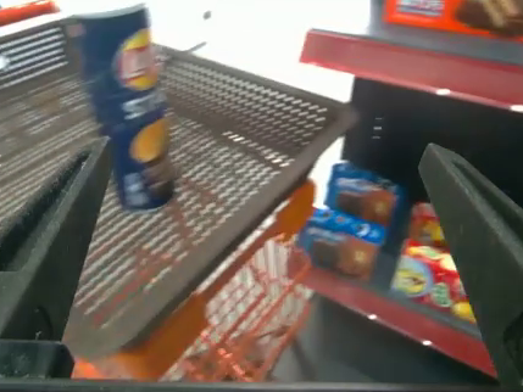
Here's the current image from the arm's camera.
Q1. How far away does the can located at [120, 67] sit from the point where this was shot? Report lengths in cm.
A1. Approx. 29.5 cm

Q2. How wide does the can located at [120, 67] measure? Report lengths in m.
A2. Approx. 0.056 m

